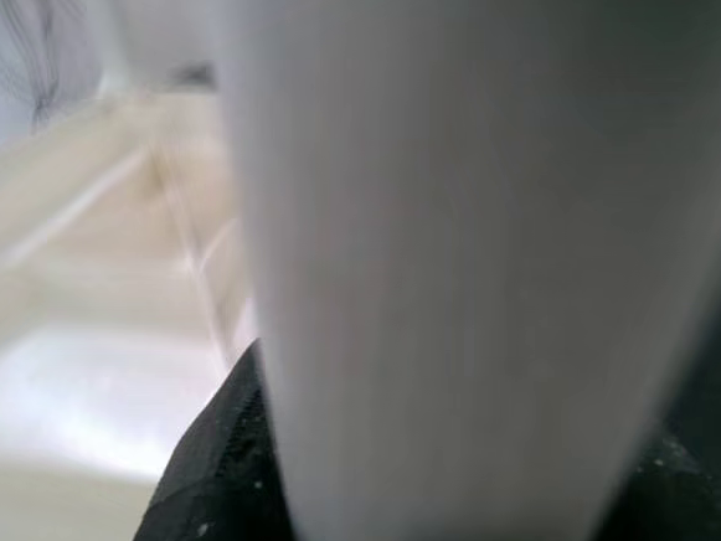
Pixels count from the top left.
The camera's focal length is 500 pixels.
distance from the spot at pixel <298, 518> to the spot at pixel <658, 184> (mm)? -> Approx. 61 millimeters.
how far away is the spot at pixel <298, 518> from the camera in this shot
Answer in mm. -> Approx. 65 millimeters.
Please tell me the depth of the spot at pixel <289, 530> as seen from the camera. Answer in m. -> Approx. 0.065 meters.
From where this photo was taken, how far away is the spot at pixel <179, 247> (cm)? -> Approx. 30.8 centimeters.
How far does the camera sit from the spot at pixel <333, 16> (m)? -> Approx. 0.048 meters.
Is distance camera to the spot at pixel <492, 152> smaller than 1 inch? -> No.
